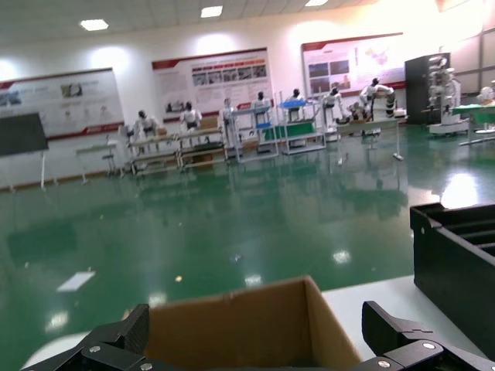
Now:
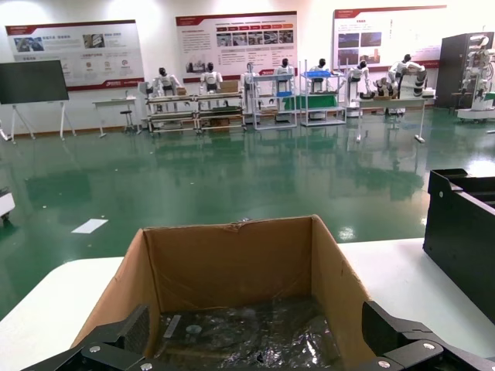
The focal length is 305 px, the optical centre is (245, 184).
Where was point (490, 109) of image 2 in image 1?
[459, 122]
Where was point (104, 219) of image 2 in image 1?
[91, 272]
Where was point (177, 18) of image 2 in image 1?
[153, 63]
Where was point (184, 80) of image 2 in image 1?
[164, 121]
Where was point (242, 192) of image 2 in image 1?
[231, 227]
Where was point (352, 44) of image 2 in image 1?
[322, 73]
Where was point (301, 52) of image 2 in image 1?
[275, 85]
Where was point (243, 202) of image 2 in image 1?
[233, 238]
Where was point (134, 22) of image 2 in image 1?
[112, 69]
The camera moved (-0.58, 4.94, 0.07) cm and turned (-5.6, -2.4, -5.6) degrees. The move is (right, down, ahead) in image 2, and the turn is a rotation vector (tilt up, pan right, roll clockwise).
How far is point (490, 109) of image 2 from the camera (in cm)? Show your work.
Same point in image 1: (459, 122)
Lens distortion: small
Without the rotation = (459, 122) rotated by (5.6, 2.4, 5.6) degrees = (491, 111)
Shift in y = 111 − 109 = 2 px, too small to triangulate
Depth by eye ≈ 522.1 cm
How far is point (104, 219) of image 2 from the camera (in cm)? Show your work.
Same point in image 1: (91, 272)
Lens distortion: small
Without the rotation = (91, 272) rotated by (5.6, 2.4, 5.6) degrees = (104, 225)
Shift in y = 225 − 219 = 6 px, too small to triangulate
Depth by eye ≈ 267.3 cm
